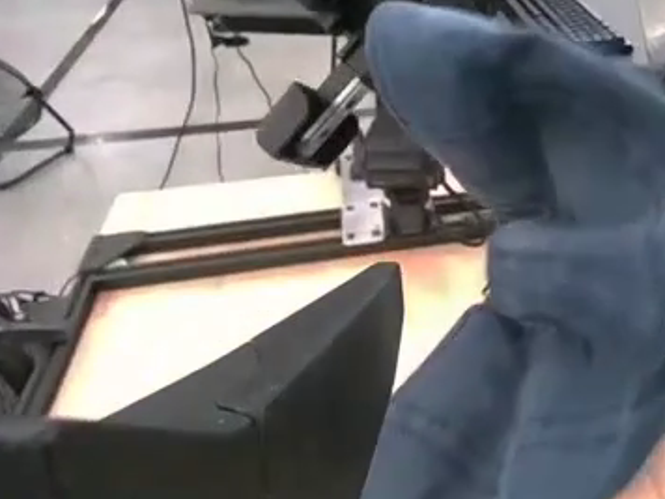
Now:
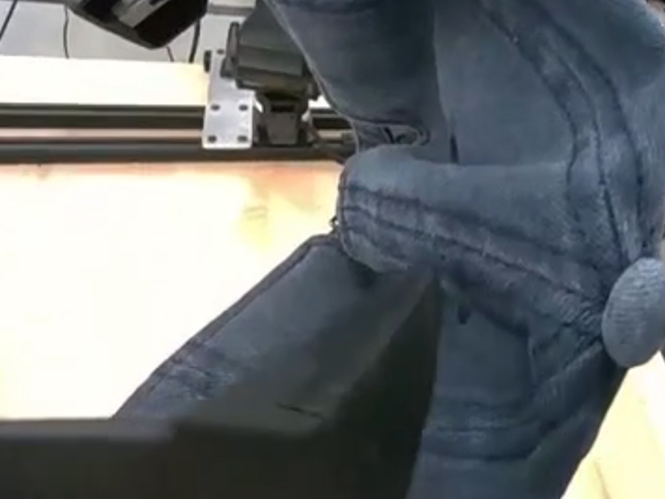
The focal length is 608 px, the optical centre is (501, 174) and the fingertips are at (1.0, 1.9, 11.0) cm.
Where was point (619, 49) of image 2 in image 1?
out of view
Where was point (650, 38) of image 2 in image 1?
out of view
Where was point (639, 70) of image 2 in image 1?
out of view
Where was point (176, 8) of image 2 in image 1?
[338, 136]
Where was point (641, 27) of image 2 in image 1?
out of view
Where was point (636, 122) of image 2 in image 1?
out of view
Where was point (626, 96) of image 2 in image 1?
out of view
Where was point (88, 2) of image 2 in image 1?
[282, 148]
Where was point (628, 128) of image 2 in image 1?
out of view
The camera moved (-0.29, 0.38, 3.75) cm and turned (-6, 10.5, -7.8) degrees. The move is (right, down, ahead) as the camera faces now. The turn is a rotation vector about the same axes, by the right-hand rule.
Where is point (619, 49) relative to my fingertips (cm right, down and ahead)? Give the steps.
Match in image 1: out of view, so can't triangulate
Depth ≈ 12.0 cm
Right of the camera = (x - centre x) × depth / focal length = (619 - 501) × 12.0 / 608 = 2.3 cm
Down from the camera = (y - centre y) × depth / focal length = (49 - 174) × 12.0 / 608 = -2.5 cm
Offset = (right, down, depth) - fingertips = (2.3, -2.5, 12.0) - (1.0, 1.9, 11.0) = (1.3, -4.4, 1.0) cm
Would closing now pinch that exact spot? no
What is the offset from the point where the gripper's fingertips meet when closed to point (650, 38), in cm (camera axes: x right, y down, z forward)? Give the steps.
Match in image 1: out of view, so can't triangulate
Depth ≈ 12.0 cm
Right of the camera = (x - centre x) × depth / focal length = (650 - 501) × 12.0 / 608 = 2.9 cm
Down from the camera = (y - centre y) × depth / focal length = (38 - 174) × 12.0 / 608 = -2.7 cm
Offset = (right, down, depth) - fingertips = (2.9, -2.7, 12.0) - (1.0, 1.9, 11.0) = (1.9, -4.6, 1.0) cm
Would closing now pinch that exact spot? no
